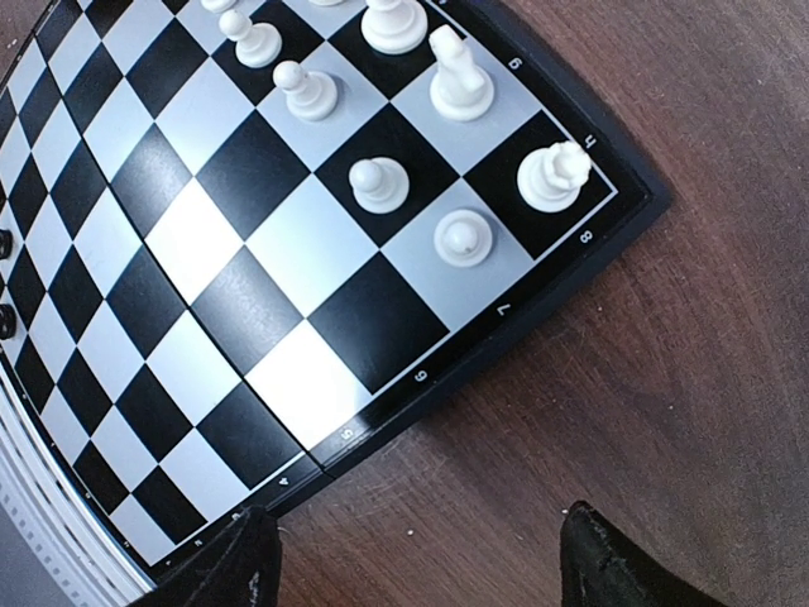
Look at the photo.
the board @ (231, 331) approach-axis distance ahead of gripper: 2.2 inches
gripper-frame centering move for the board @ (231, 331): 2.4 inches left and 0.9 inches up
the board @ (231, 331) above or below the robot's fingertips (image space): above
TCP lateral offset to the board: 2.4 inches left
